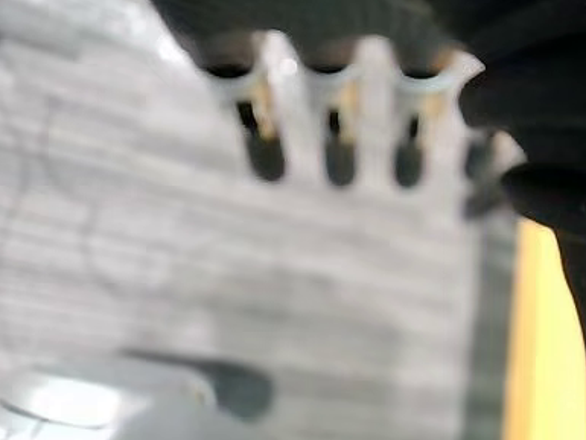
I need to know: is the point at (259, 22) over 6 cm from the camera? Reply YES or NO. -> YES
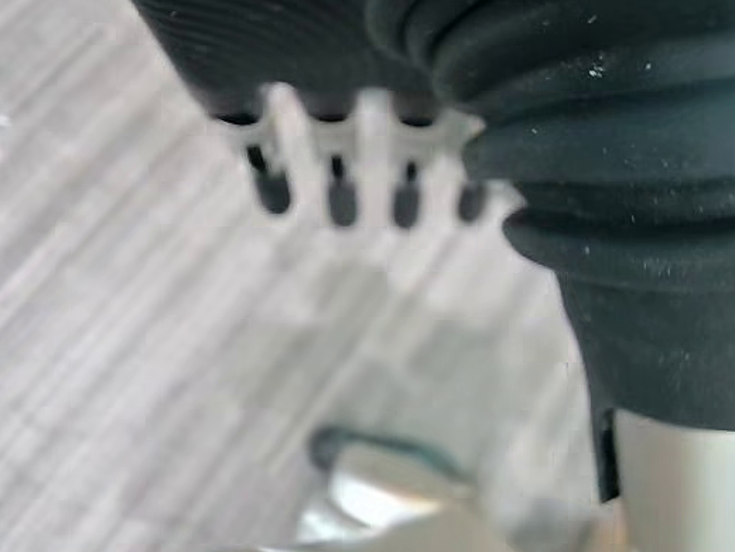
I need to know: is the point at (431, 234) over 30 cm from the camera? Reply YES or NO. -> YES
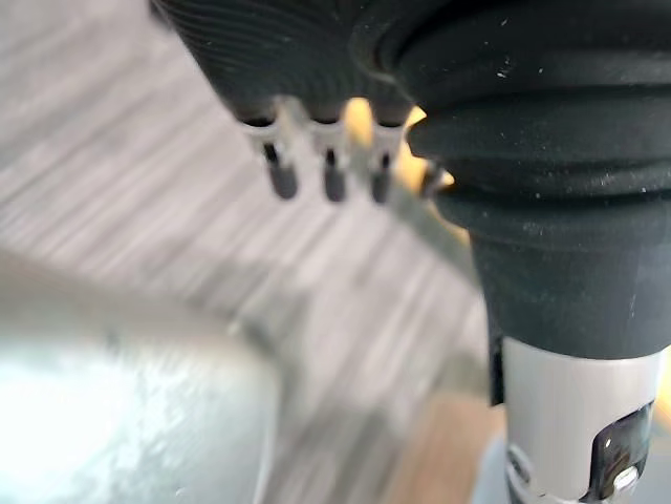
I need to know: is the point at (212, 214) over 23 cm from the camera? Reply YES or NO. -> YES
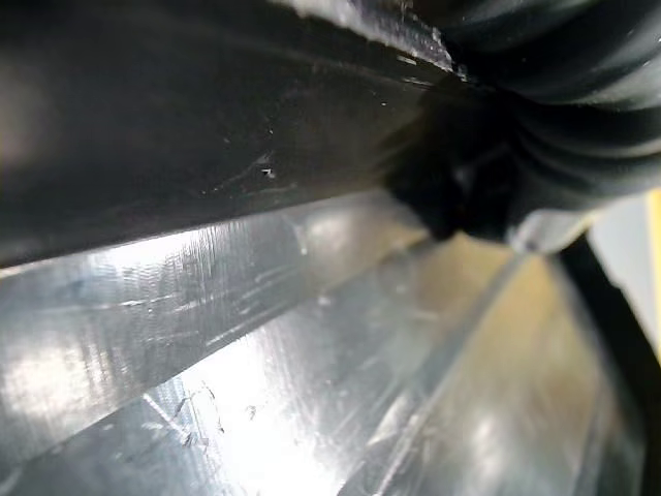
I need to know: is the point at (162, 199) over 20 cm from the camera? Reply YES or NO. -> NO
